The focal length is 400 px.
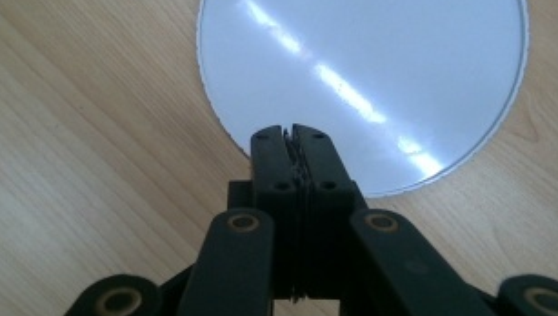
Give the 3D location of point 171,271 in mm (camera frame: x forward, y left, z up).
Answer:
(225, 61, -64)

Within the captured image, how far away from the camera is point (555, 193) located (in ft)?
0.722

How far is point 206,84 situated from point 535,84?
175mm

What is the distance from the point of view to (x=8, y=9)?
21.7cm

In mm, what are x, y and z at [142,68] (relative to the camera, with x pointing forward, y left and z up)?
(218, 78, 51)

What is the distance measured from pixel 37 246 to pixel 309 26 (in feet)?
0.656

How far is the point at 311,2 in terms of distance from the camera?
0.206 metres

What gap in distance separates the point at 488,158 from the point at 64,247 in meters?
0.243

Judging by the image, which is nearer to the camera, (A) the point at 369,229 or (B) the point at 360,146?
(A) the point at 369,229

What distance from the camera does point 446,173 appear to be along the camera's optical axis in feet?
0.677

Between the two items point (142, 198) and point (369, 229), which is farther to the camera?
point (142, 198)

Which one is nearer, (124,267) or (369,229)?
(369,229)

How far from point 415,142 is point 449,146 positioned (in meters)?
0.017

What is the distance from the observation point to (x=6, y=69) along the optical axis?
0.219m

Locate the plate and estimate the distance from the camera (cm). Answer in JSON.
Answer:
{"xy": [378, 37], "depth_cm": 20.7}

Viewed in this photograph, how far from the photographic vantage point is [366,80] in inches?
8.18

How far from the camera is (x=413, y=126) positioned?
0.684 feet

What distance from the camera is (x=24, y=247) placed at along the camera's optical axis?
22.5 centimetres
